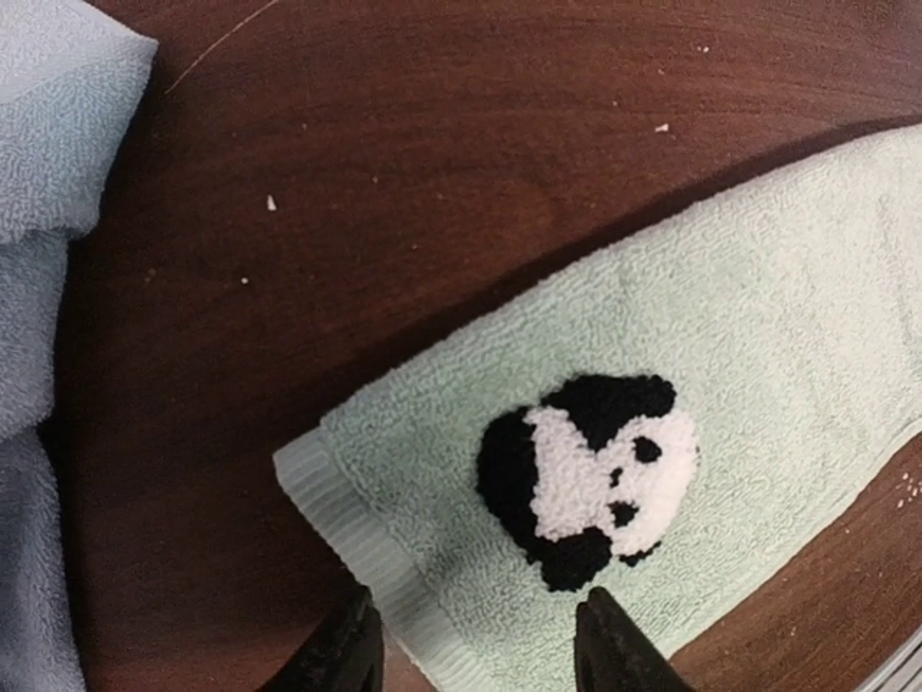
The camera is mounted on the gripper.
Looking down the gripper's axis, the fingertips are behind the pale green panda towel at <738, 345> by 6.3 centimeters.
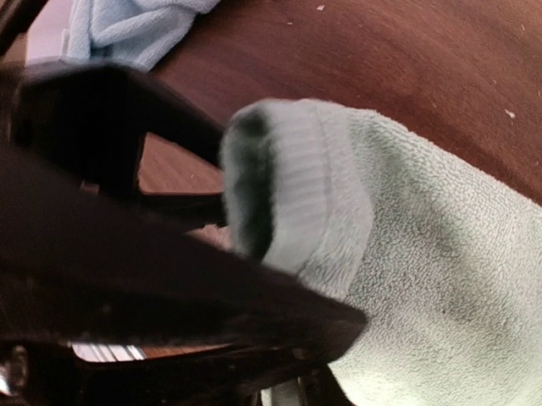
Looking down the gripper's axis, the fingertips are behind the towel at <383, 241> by 2.9 centimeters.
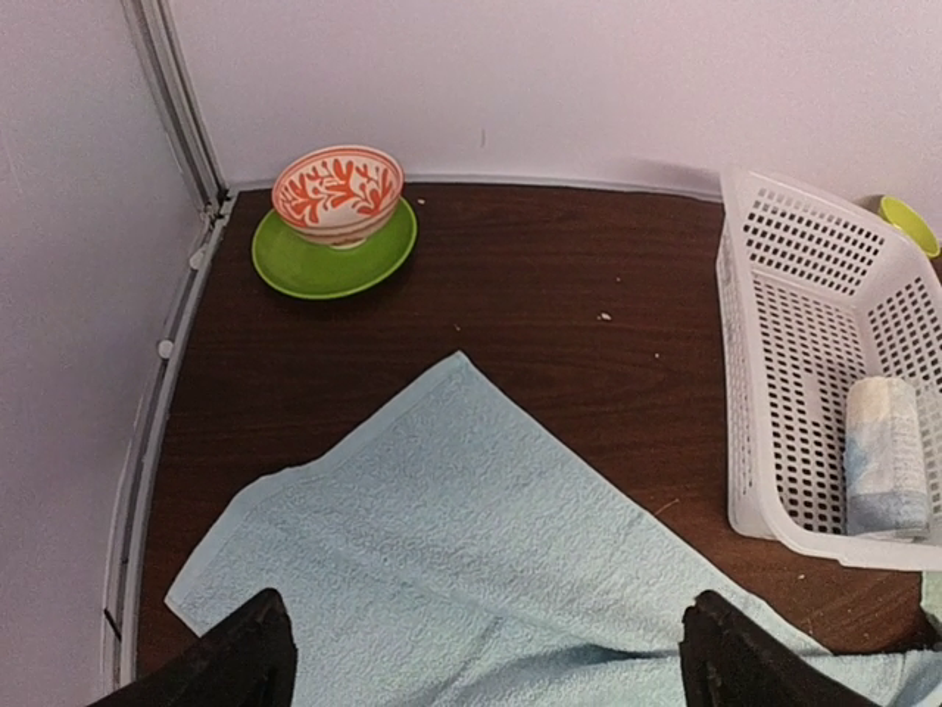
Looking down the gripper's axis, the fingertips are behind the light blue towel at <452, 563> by 15.1 centimeters.
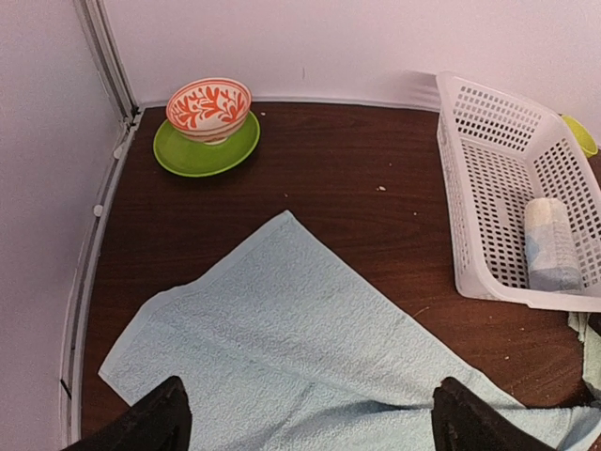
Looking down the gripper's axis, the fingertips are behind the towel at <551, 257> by 22.2 centimeters.
